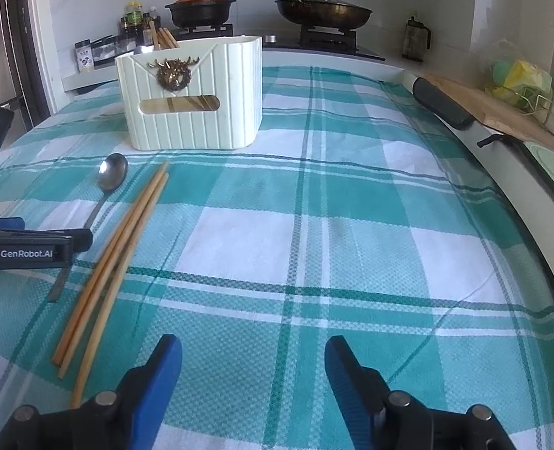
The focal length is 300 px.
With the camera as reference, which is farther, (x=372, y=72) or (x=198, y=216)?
(x=372, y=72)

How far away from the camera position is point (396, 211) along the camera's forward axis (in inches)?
10.04

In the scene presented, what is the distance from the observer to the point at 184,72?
10.71 inches

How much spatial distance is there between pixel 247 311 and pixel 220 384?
4.9 centimetres

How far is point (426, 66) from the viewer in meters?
0.937

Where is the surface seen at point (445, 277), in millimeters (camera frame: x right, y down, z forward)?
(128, 36, 197)

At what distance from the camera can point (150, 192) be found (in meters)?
0.261

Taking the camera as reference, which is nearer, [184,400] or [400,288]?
[184,400]

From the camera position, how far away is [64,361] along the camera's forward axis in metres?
0.130

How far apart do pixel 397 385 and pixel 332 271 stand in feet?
0.289

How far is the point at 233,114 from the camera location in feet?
1.008

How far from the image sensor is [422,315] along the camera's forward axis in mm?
171

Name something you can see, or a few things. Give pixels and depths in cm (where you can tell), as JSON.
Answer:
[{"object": "spoon", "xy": [111, 174], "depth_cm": 26.8}, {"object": "frying pan", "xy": [322, 10], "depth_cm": 72.1}, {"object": "cutting board", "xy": [498, 111]}, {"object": "black pot", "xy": [200, 10], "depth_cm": 78.5}]

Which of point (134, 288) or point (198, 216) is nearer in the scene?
point (134, 288)

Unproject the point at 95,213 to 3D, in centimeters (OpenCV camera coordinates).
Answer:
(-16.8, -1.5, 24.1)

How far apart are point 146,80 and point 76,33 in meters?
0.869

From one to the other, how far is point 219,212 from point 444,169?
280 millimetres

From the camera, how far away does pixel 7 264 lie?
116 millimetres
